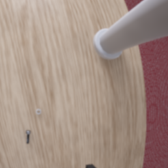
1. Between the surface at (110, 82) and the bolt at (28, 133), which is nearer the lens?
The bolt at (28, 133) is nearer.
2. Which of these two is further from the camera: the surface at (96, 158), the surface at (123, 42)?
That's the surface at (96, 158).
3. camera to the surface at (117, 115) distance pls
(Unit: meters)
It's 0.438 m away.
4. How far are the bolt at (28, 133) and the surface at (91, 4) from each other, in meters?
Somewhere around 0.432 m.
